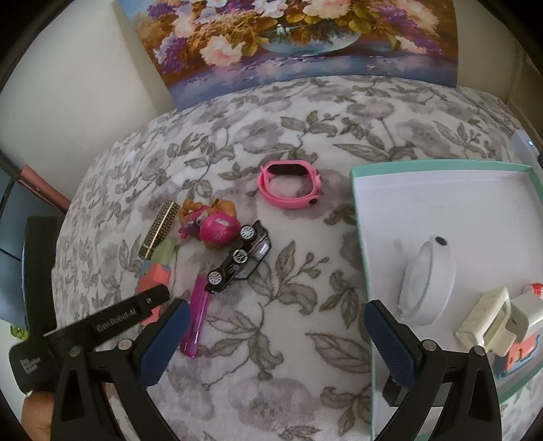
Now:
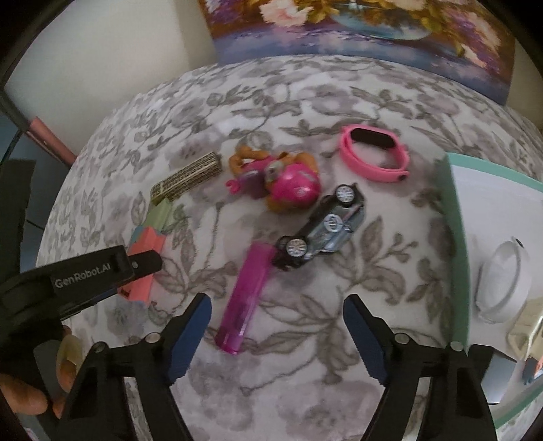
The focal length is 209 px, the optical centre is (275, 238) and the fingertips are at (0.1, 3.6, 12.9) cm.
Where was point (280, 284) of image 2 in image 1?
[219, 304]
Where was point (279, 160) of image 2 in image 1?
[208, 209]
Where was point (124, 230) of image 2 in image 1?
[115, 272]
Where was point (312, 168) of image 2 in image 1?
[230, 213]
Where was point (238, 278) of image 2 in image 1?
[190, 302]
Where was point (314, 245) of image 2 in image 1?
[228, 274]
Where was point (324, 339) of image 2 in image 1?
[253, 344]
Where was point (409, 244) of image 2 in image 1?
[320, 261]
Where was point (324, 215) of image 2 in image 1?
[234, 250]
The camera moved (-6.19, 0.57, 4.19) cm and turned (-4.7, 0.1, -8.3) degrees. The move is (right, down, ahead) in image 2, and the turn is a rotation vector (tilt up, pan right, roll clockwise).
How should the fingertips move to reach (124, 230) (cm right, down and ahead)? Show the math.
In image 1: (115, 272)
Lens distortion: too large to triangulate
Depth ≈ 19.8 cm
Right of the camera ≈ -17.8 cm
Down from the camera ≈ -1.0 cm
Offset = (right, down, depth) − fingertips = (-17.8, -1.0, 19.8) − (0.1, 3.6, 12.9) = (-17.9, -4.6, 6.9) cm
Between the fingers? no
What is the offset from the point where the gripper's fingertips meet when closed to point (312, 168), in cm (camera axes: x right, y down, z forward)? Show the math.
In image 1: (230, 213)
Lens distortion: small
With the camera's turn undone = (230, 213) rotated by (4.7, -0.1, 8.3) degrees = (234, 189)
Shift in x = 234 − 312 = -78 px
Pixels from centre = 234 − 275 = -41 px
Depth = (focal length × move right − pixels from centre × move ahead) ÷ shift = (209 × (-6.19) − (-41) × 4.19) ÷ (-78) = (-1293.71 − (-171.79)) ÷ (-78) = -1121.92 ÷ (-78) = 14.4 cm
Right of the camera ≈ 2.7 cm
Down from the camera ≈ -5.1 cm
Offset = (right, down, depth) − fingertips = (2.7, -5.1, 14.4) − (0.1, 3.6, 12.9) = (2.6, -8.7, 1.5) cm
Between the fingers? no
